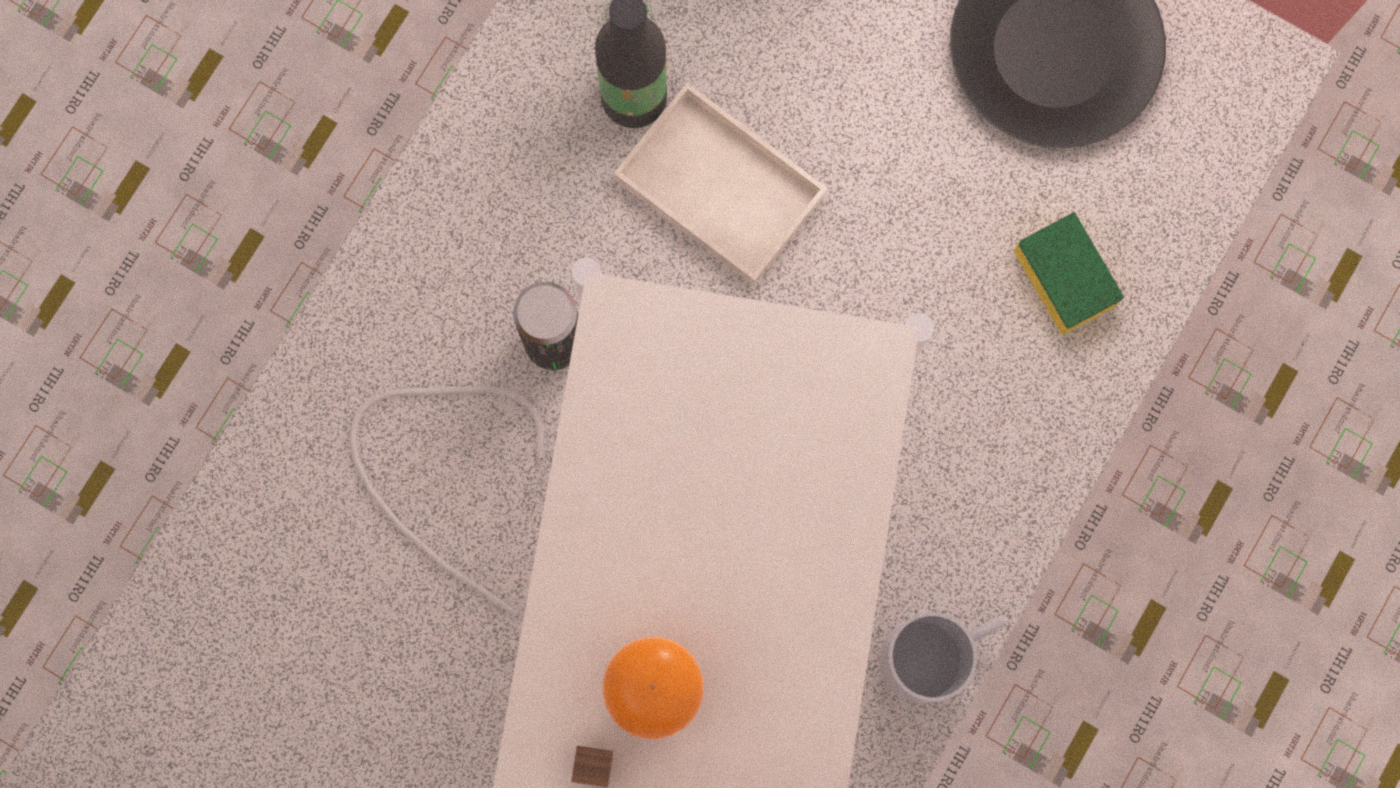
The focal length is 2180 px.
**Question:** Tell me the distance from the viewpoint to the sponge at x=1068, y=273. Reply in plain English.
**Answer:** I'd estimate 6.3 ft.

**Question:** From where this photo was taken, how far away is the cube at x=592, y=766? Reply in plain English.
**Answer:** The camera is 4.4 ft from the cube at x=592, y=766.

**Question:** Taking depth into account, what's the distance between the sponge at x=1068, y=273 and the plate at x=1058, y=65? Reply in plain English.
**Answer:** About 0.7 ft apart.

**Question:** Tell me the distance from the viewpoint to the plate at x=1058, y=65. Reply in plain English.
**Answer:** I'd estimate 6.5 ft.

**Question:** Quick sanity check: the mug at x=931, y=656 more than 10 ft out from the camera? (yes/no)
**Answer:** no

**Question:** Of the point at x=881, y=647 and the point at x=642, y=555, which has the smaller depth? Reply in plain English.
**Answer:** The point at x=642, y=555, it seems.

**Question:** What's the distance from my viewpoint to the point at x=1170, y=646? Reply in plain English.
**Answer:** About 8.6 ft from the camera.

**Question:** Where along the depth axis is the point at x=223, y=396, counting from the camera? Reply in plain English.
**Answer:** Maybe 8.8 ft.

